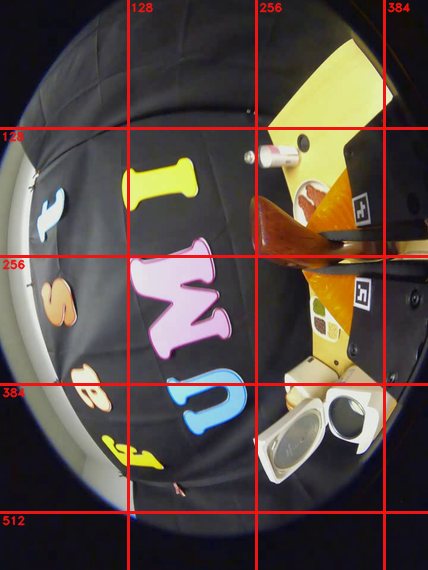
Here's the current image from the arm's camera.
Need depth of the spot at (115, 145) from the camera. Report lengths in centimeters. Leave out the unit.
53.5
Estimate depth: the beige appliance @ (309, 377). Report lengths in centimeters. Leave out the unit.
52.3
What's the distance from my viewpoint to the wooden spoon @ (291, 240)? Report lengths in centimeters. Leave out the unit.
8.1
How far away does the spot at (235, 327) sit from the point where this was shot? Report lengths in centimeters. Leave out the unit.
63.0
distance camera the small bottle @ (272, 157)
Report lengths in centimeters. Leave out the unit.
38.6
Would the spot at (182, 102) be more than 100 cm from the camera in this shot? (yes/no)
no
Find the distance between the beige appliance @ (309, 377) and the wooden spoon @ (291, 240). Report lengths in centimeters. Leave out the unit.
65.6
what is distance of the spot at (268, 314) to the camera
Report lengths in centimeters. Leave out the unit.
65.0
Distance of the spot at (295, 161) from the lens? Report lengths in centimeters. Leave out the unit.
41.2
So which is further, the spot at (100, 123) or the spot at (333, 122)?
spot at (100, 123)
